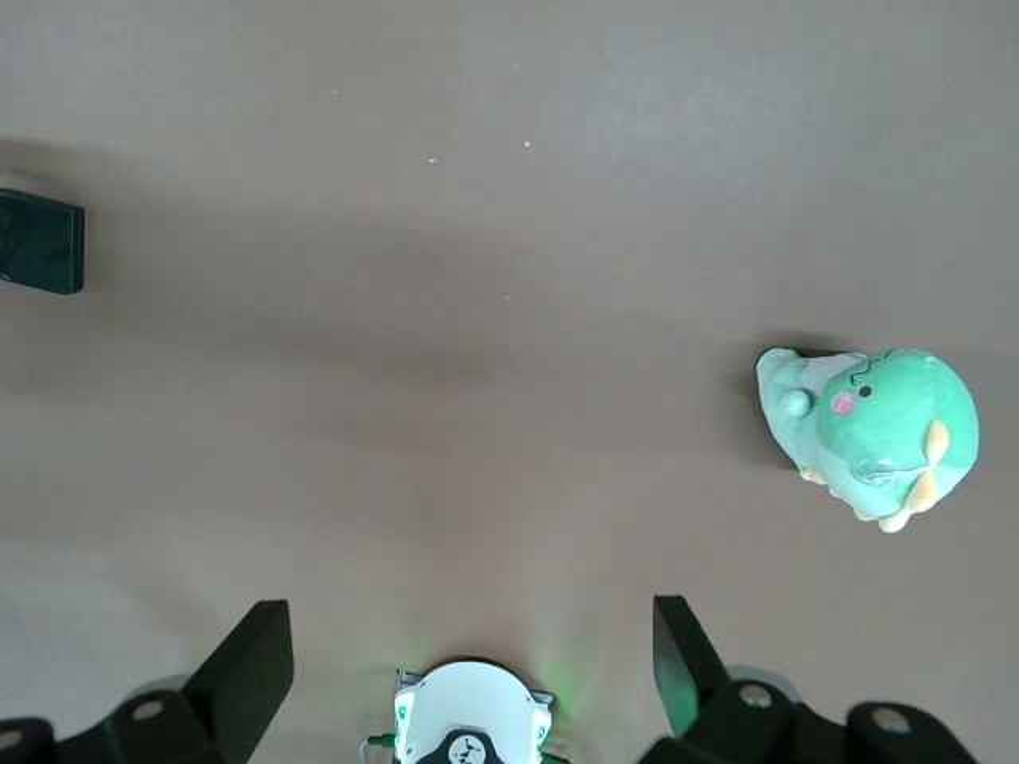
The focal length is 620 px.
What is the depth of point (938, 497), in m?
0.43
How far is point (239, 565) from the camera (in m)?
0.69
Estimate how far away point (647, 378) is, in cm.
59.3
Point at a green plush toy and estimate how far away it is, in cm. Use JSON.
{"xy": [876, 428], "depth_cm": 42.3}
